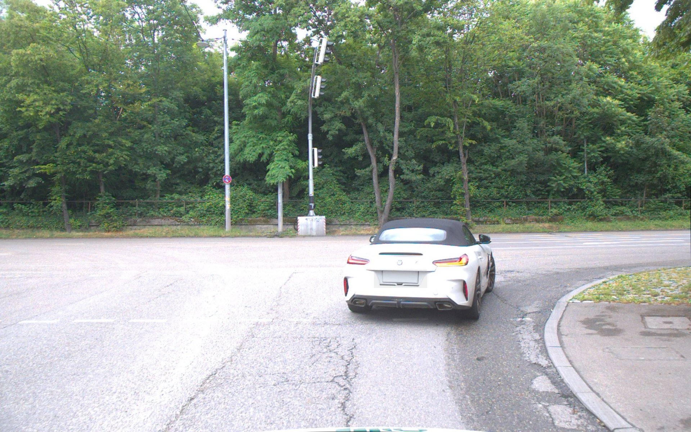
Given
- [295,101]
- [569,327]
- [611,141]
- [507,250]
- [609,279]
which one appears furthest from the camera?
[611,141]

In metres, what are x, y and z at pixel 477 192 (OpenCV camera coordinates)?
(6.94, -1.05, 31.93)

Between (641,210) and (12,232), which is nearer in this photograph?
(12,232)

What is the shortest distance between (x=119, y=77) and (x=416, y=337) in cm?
2693

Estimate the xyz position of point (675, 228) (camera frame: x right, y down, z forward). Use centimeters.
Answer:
(1694, 78, 3036)

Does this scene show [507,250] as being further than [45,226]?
No

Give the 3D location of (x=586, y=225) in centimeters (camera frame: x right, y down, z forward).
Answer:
(1248, 63, 3084)

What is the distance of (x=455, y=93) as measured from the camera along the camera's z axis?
30037mm

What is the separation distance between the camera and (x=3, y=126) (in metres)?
27.9

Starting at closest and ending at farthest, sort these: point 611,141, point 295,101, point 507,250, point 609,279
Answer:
point 609,279, point 507,250, point 295,101, point 611,141

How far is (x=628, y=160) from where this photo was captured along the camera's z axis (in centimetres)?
3293

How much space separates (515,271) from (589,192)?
68.8ft

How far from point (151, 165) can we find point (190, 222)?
12.0 ft

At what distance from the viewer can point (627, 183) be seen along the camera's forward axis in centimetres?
3353

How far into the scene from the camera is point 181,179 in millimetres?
34684

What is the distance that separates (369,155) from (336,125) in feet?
14.4

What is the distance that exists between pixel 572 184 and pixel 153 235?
22.5 meters

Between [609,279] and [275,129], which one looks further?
[275,129]

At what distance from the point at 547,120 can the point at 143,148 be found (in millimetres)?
22880

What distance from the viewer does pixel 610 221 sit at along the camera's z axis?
31837 millimetres

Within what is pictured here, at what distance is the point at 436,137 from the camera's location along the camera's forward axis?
102ft

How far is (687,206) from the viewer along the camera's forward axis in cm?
3267

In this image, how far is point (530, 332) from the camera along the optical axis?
7190 mm
